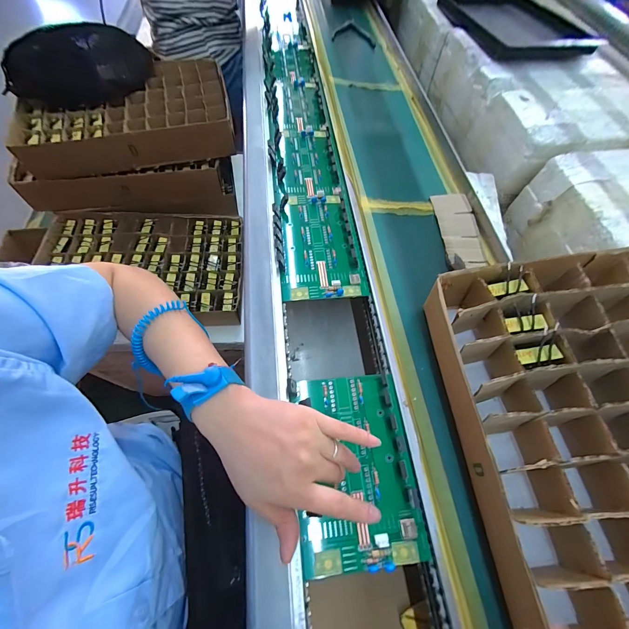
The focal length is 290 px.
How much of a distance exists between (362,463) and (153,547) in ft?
0.65

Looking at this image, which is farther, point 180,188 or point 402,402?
point 180,188

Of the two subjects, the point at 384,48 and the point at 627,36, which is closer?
the point at 384,48

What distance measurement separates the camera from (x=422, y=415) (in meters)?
0.32

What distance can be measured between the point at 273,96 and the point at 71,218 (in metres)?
0.52

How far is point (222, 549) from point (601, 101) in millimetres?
966

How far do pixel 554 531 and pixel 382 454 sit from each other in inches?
6.14

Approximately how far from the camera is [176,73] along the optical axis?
0.65m

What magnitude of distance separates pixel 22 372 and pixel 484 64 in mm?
892

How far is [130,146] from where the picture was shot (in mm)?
564

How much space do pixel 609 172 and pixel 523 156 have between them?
0.12 metres

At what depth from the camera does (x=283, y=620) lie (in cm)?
23.9

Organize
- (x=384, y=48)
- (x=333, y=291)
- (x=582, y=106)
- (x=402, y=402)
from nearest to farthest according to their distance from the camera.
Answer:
(x=402, y=402)
(x=333, y=291)
(x=582, y=106)
(x=384, y=48)

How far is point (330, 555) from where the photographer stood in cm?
26.8

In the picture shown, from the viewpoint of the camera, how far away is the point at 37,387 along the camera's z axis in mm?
198

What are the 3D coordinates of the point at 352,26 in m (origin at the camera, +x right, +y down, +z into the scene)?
(0.106, -0.797, 0.802)

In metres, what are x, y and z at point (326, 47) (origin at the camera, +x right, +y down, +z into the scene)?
(0.031, -0.699, 0.759)

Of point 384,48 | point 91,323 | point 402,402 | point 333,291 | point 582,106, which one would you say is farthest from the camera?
point 384,48

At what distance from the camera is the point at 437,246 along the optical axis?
0.45 metres

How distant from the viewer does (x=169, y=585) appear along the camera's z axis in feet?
0.81

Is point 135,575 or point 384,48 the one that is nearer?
point 135,575

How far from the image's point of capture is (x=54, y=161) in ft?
1.81

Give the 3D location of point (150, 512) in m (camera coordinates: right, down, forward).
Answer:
(-0.135, 0.163, 0.238)
